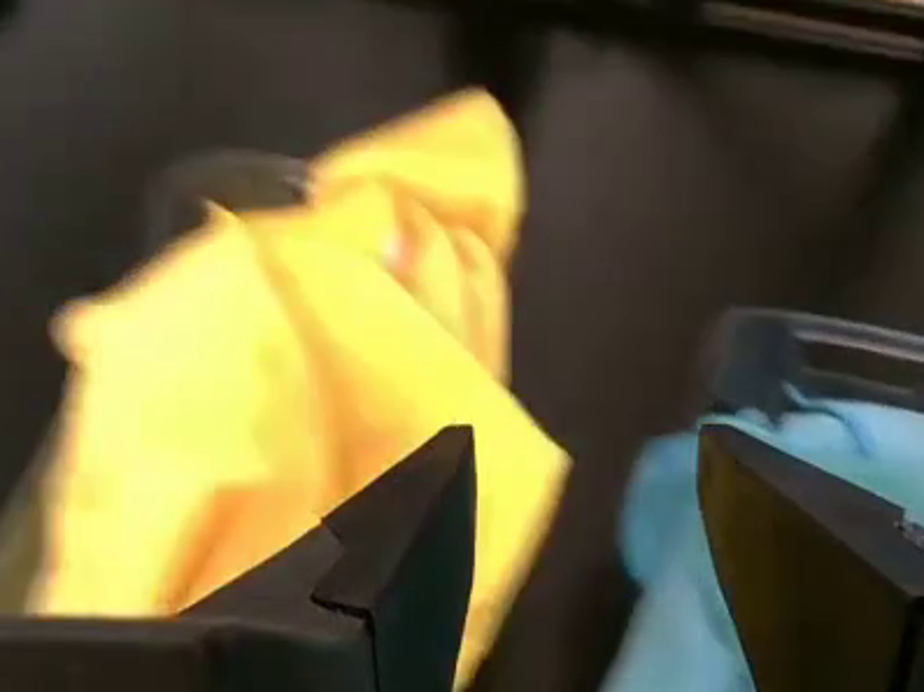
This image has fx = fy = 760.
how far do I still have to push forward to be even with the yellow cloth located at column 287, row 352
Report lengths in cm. Estimated 15.1 cm.
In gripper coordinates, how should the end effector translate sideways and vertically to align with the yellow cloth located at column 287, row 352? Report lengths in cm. In the gripper's own frame, pointing the fingers straight at the yellow cloth located at column 287, row 352 calls for a shift of 9.2 cm left and 3.9 cm down.
